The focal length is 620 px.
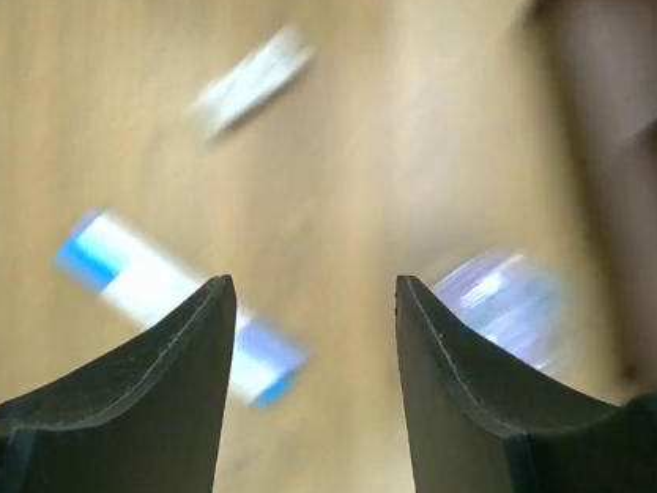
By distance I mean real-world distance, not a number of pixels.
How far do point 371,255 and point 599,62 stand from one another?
0.426 feet

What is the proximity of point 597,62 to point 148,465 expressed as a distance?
0.781ft

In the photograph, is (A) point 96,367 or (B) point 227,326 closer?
(A) point 96,367

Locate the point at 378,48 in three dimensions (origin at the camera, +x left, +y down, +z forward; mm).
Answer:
(-25, -98, 301)

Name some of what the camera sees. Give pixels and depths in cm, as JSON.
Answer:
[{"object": "tub", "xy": [504, 301], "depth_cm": 24.2}]

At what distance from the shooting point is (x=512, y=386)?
0.083 meters

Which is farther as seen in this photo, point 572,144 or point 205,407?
point 572,144

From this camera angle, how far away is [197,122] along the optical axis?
0.302 metres

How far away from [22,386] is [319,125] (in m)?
0.187

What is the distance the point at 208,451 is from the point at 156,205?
196 millimetres

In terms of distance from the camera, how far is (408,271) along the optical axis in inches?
11.47

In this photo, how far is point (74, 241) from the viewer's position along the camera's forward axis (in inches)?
11.50

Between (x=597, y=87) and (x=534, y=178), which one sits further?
(x=534, y=178)

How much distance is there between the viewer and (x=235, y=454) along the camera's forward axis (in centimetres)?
28.8

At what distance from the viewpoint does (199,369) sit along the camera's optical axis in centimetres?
11.4

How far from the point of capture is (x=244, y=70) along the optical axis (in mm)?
292

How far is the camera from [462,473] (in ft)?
0.247

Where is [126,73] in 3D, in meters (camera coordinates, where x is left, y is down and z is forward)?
(0.101, -0.087, 0.306)
